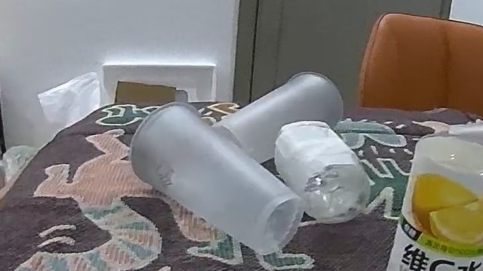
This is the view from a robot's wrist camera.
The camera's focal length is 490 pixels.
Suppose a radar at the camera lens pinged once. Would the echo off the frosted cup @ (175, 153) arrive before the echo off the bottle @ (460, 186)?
No

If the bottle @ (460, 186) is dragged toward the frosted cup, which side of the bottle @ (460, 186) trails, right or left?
Right

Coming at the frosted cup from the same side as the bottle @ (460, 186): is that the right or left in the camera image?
Right

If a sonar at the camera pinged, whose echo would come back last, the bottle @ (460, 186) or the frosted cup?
The frosted cup

